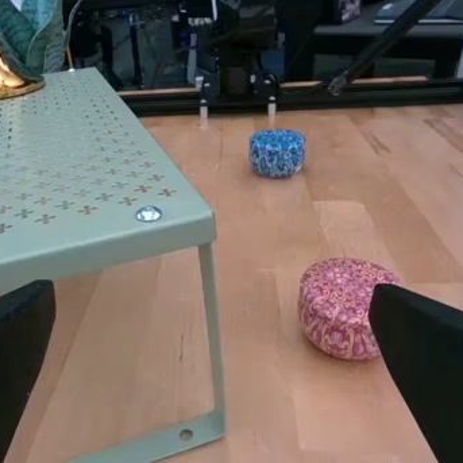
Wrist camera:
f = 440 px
[INFO] sideways move to the round blue patterned dish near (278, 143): 10.9 centimetres right
[INFO] the round blue patterned dish distance along gripper axis: 39.1 centimetres
